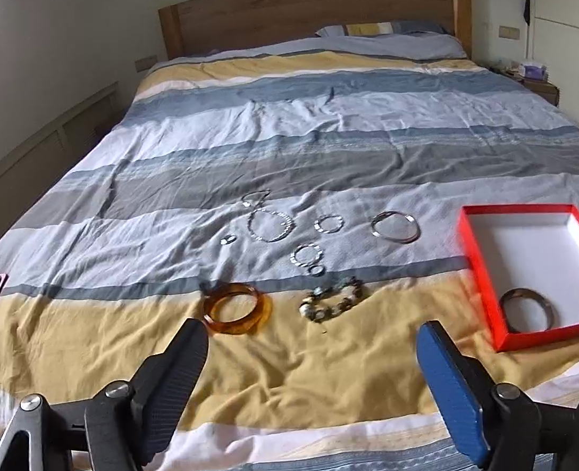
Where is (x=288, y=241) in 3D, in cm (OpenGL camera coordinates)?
(-0.1, -0.9, -45.7)

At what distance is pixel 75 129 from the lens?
1.54m

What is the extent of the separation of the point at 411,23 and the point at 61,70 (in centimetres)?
198.6

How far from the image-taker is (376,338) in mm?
313

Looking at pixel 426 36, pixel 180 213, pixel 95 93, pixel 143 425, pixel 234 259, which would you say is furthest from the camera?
pixel 95 93

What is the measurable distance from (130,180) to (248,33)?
1417 mm

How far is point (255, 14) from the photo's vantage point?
5.159ft

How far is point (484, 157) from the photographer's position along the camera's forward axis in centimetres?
56.9

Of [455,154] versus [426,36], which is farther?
[426,36]

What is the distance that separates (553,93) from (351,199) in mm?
1858

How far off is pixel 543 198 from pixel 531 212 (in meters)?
0.10

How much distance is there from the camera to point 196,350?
0.10m

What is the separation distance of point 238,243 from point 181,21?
1826 mm

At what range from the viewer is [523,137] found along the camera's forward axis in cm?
63.8

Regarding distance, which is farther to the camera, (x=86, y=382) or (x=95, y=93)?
(x=95, y=93)

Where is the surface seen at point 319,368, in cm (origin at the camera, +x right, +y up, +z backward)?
(2.7, -12.6, -29.1)

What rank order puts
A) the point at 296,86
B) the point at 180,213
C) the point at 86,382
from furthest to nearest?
the point at 296,86, the point at 180,213, the point at 86,382

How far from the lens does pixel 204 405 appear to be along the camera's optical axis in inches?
11.28

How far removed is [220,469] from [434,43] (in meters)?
1.84

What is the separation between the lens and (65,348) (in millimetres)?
351

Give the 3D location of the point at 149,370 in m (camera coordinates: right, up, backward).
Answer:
(-0.040, -0.038, -0.081)

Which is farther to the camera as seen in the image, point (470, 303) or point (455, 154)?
point (455, 154)

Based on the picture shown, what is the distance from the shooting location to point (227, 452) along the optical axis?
0.24m
